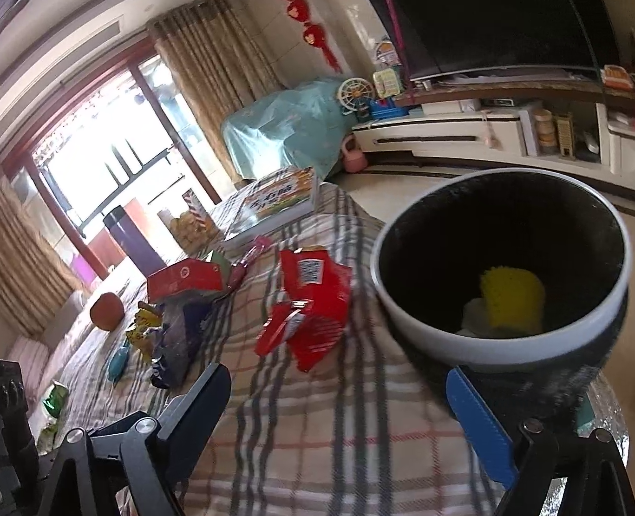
**Question:** How far back from the lens is the red snack wrapper @ (311, 306), in inches?
**Answer:** 6.4 inches.

**Question:** How far back from the lens is the black trash bin @ (507, 353), in inches?
**Answer:** 4.3 inches.

**Question:** How far back from the lens is the spot at (284, 68), in inches?
**Answer:** 92.4 inches.

**Question:** How far back from the lens is the spot at (200, 505), in inches?
**Answer:** 5.2 inches.

**Question:** How far back from the lens is the spot at (194, 377), in inches?
**Answer:** 9.6 inches.

**Question:** How far back from the lens is the spot at (337, 181), in inches?
**Answer:** 76.7 inches.

